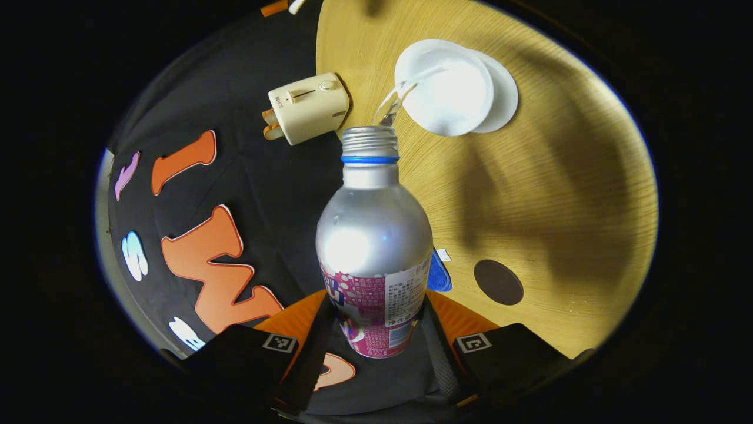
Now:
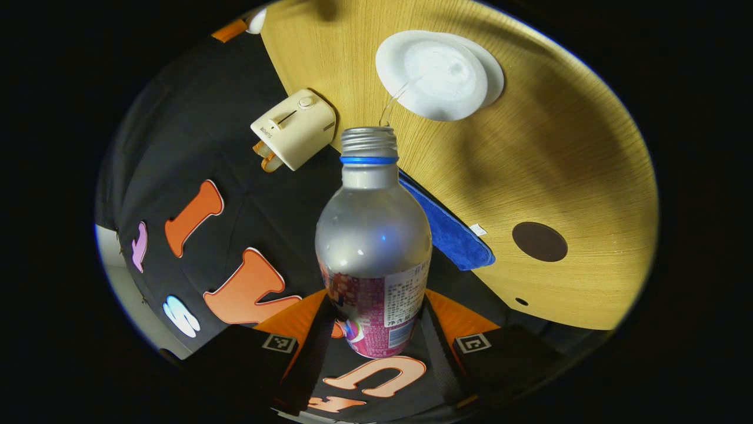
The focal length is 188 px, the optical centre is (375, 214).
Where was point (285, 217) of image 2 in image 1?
[266, 187]
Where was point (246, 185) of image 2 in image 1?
[243, 146]
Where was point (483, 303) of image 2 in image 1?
hidden
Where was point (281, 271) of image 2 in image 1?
[243, 237]
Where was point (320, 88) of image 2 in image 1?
[346, 75]
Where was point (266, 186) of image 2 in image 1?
[260, 152]
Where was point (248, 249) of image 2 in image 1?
[220, 206]
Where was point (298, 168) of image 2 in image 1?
[296, 144]
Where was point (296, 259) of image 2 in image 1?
[262, 230]
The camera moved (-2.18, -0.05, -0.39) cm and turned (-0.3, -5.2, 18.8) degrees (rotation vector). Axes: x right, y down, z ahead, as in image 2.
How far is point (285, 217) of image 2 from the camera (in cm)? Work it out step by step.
Match in image 1: (266, 187)
Lens distortion: too large to triangulate
Depth by eye ≈ 47.9 cm
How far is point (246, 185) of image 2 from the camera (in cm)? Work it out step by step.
Match in image 1: (243, 146)
Lens distortion: too large to triangulate
Depth by eye ≈ 48.6 cm
